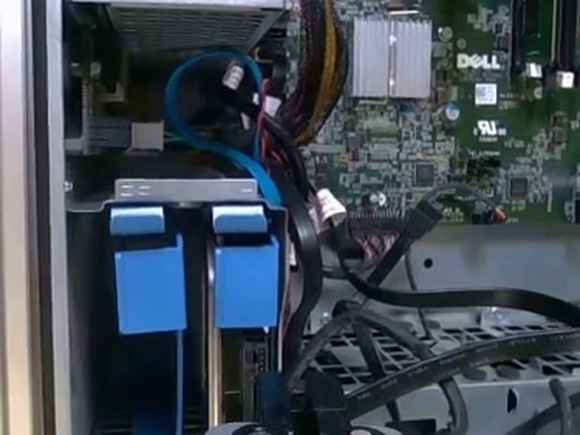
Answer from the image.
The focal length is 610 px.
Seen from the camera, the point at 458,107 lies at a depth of 0.35 m.
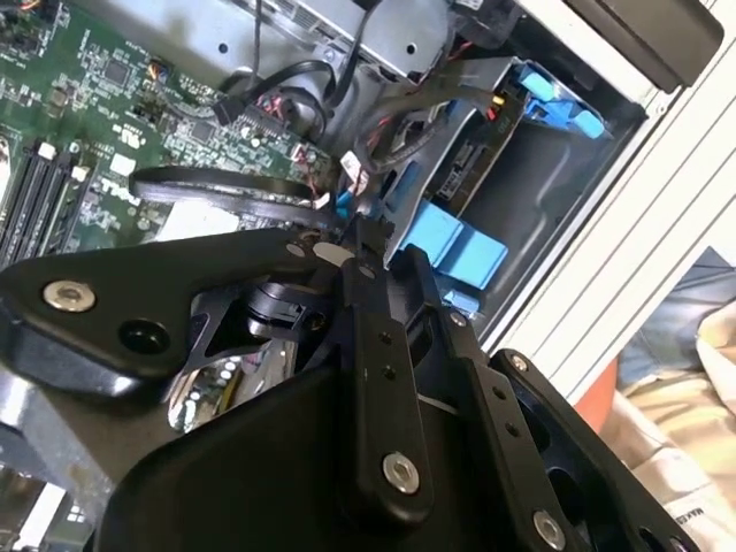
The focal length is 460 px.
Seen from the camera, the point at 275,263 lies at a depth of 0.10 m.
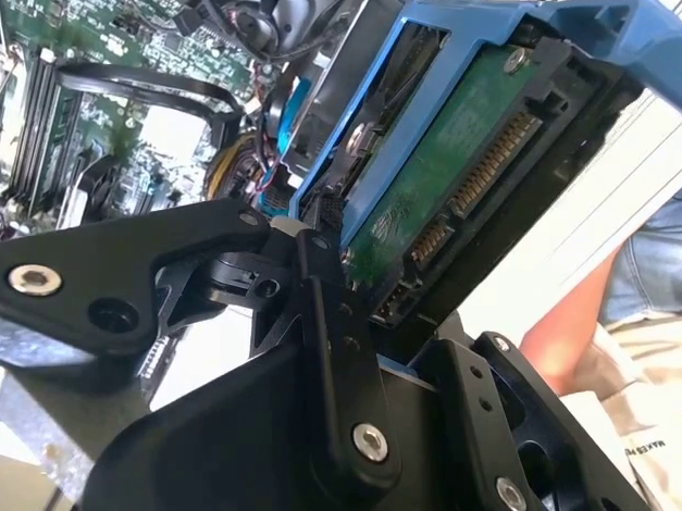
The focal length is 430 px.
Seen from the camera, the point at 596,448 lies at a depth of 0.09 m.
